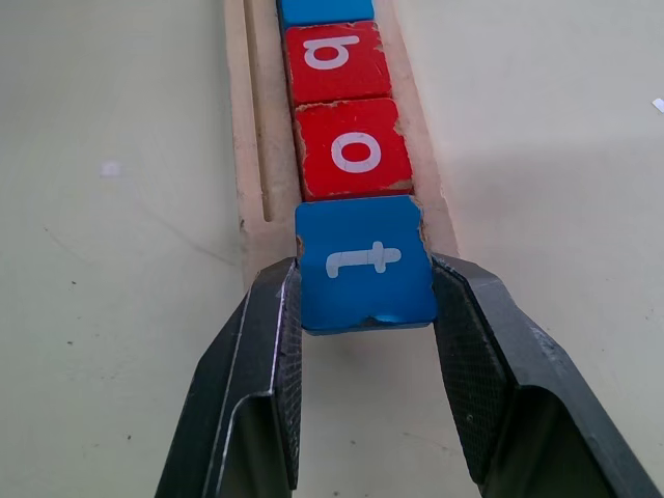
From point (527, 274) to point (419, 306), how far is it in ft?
0.174

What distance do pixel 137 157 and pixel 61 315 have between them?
0.181 ft

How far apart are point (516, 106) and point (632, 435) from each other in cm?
11.0

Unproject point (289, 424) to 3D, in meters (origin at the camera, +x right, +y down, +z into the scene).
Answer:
(-0.006, 0.029, 0.066)

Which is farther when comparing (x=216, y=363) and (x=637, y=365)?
(x=637, y=365)

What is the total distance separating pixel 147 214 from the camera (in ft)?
0.423

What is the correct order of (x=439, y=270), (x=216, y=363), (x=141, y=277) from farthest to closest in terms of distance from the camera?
(x=141, y=277) > (x=439, y=270) > (x=216, y=363)

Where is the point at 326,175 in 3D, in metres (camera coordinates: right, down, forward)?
(0.000, -0.021, 0.117)

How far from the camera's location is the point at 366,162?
118mm

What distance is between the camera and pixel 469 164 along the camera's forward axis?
0.451 feet

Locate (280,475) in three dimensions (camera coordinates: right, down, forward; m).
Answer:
(-0.008, 0.037, 0.067)

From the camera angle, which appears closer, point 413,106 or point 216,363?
point 216,363

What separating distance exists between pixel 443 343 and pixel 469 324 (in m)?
0.019

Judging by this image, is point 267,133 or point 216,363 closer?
point 216,363

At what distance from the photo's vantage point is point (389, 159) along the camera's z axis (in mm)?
119

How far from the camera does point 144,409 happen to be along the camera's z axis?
0.109m

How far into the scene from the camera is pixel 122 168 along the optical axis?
134mm

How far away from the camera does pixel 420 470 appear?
0.293ft

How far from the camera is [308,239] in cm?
10.1

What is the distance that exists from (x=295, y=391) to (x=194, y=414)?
1.9 cm

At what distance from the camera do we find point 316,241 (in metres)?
0.101

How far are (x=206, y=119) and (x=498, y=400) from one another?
124mm

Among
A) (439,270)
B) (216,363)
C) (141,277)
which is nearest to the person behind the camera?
(216,363)
